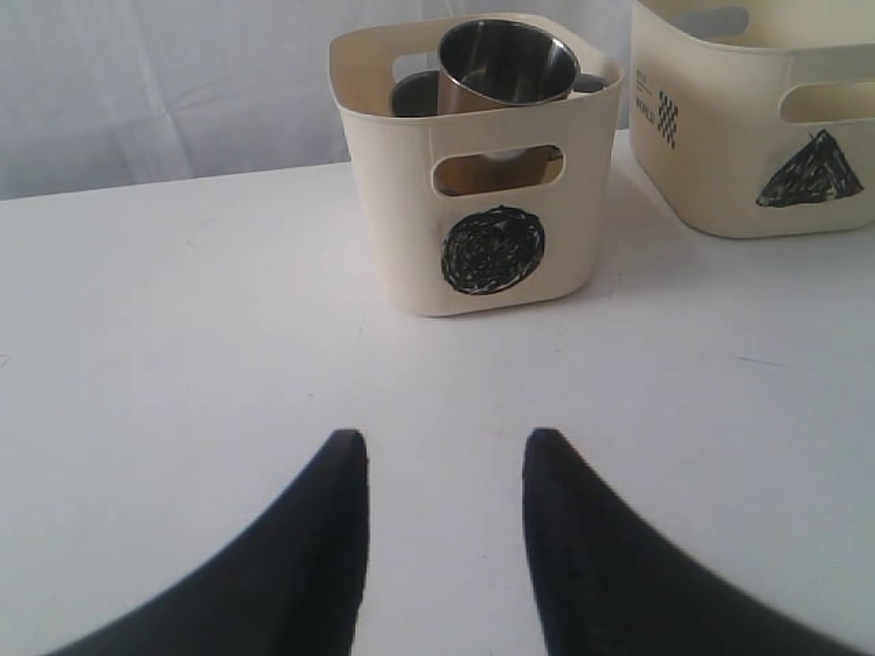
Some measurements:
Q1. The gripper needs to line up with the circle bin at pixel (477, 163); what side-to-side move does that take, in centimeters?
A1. Right by 2.7 centimeters

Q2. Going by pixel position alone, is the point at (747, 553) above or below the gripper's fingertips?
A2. Below

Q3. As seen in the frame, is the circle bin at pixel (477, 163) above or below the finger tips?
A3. Above

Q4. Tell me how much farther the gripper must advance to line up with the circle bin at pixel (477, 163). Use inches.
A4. 14.2 inches

